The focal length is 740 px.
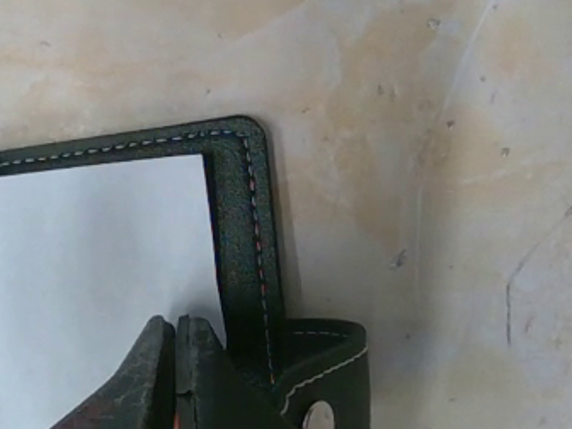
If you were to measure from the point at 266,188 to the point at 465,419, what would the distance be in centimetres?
5.9

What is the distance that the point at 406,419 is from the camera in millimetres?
147

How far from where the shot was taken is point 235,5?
14.7cm

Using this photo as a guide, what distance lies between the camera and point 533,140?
0.137 m

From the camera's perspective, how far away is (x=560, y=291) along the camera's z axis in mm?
139

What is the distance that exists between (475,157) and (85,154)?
0.079m

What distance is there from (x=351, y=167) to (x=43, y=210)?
0.218 ft

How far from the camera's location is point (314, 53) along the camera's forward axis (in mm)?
144

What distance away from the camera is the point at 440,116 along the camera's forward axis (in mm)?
140

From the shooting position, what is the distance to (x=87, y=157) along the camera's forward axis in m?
0.154

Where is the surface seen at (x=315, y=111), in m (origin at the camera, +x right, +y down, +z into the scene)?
(0.005, -0.020, 0.145)

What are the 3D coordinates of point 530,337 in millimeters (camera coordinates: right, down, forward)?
(44, 23, 140)

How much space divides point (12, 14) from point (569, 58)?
0.371ft

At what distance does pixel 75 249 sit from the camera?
0.509 feet

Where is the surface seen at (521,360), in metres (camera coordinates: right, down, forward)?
(0.043, 0.027, 0.141)

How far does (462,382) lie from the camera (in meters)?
0.144

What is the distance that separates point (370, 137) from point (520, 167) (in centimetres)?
2.7

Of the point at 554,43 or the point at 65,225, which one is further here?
the point at 65,225

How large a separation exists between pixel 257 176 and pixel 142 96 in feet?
0.101
